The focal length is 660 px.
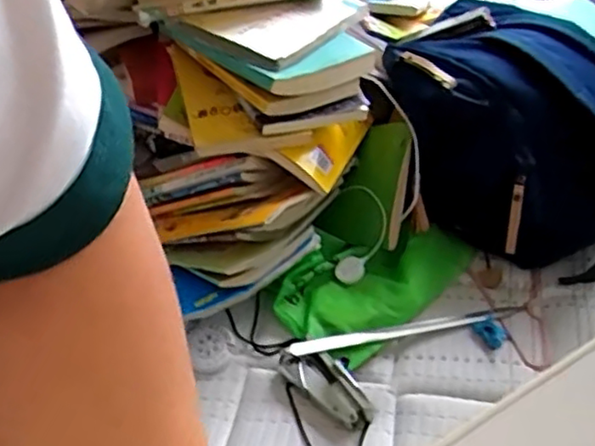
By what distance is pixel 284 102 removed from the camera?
2.508ft

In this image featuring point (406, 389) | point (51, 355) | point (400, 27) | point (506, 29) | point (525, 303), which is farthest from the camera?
point (400, 27)

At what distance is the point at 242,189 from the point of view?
2.814 feet

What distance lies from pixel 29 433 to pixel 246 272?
1.899 ft

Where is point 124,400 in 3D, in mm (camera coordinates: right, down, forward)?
(-59, 60, 230)

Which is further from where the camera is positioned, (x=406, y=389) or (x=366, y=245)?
(x=366, y=245)

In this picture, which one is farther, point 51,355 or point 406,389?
point 406,389

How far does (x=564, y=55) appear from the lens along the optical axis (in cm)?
89.8

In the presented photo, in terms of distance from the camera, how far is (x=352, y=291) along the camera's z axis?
84.3 cm

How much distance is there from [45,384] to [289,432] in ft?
1.821

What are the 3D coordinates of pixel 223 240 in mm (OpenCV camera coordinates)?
(-92, 22, 822)

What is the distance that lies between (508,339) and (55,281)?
0.687 meters

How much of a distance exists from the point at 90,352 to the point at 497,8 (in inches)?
37.97

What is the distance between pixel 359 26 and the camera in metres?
1.058

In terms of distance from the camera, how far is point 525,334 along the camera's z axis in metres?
0.814

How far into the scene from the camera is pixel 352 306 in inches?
32.47

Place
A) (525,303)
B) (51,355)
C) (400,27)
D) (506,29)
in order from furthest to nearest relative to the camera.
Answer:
(400,27)
(506,29)
(525,303)
(51,355)

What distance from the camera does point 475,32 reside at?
92.5 cm

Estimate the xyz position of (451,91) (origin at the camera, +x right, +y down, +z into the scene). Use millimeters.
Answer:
(194, -165, 822)

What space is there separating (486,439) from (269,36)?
24.18 inches

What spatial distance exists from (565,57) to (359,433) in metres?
0.573

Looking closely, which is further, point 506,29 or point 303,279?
point 506,29

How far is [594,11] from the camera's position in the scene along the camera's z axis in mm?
1316
